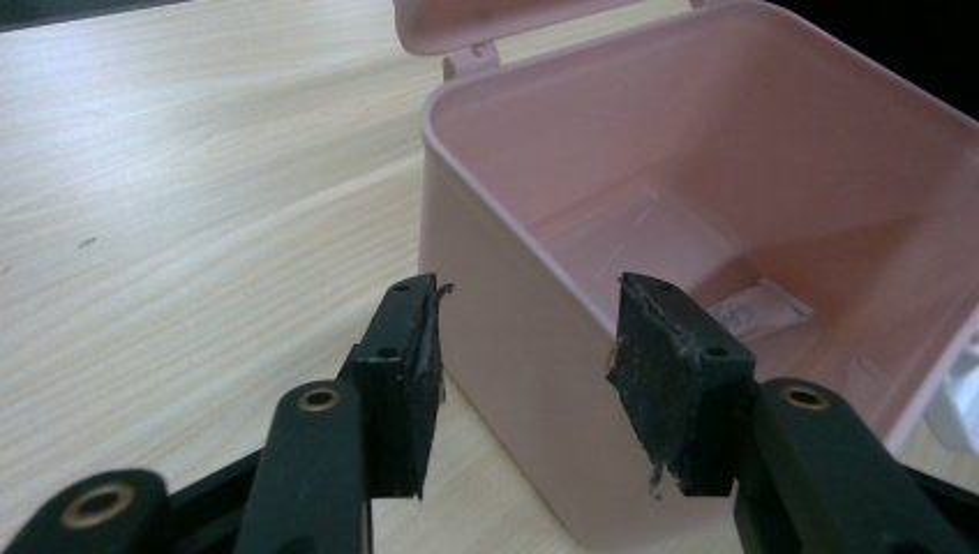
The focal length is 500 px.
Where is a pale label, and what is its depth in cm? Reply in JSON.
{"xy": [758, 310], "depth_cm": 28.5}
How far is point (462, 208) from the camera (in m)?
0.151
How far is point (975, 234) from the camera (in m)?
0.213
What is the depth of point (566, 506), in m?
0.196
